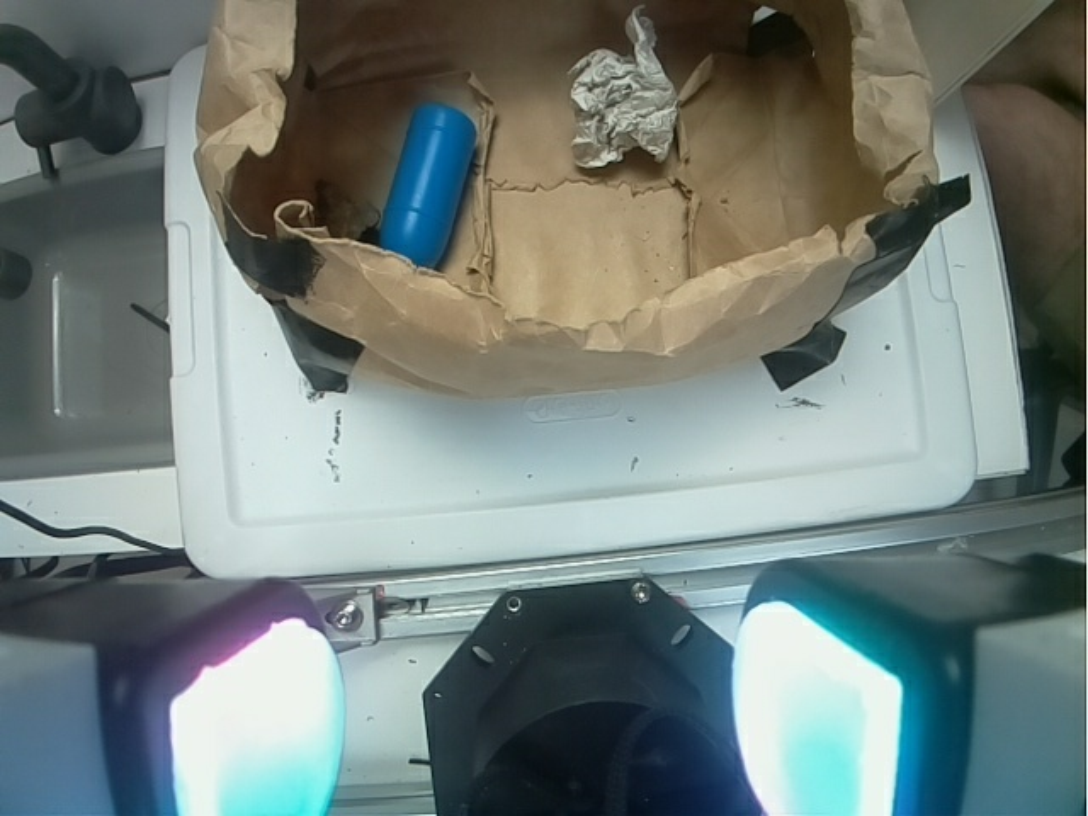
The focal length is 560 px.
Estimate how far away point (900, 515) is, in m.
0.273
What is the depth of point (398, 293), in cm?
16.0
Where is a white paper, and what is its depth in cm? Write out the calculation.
Position in the image: (621, 104)
Edges: (569, 92), (671, 82)
Span in pixels = √((671 − 569)² + (92 − 82)²) = 102 px
Actual span ≈ 4.8 cm
Distance = focal length × actual span / span in pixels = 560 × 4.8 / 102 = 26.4 cm
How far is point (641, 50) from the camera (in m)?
0.254
